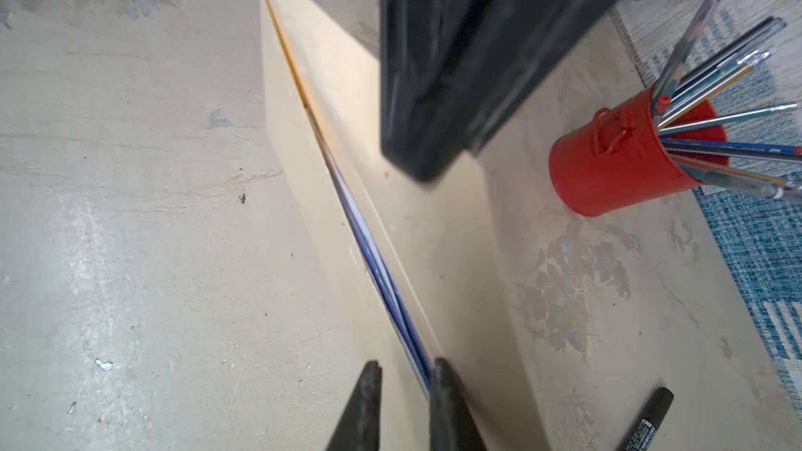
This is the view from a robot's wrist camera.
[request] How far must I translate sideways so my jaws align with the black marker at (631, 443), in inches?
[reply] 8.2 in right
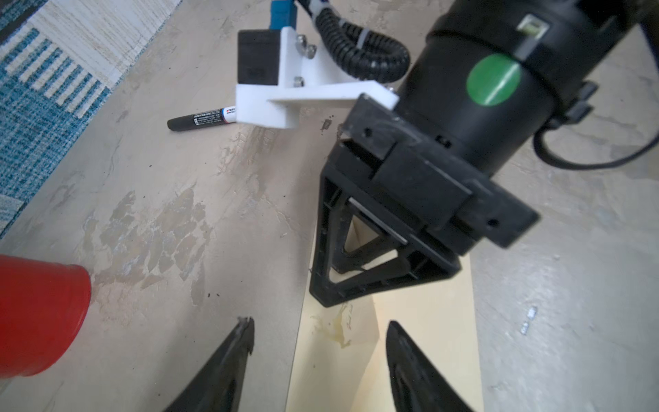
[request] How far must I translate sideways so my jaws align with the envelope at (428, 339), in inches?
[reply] 2.6 in right
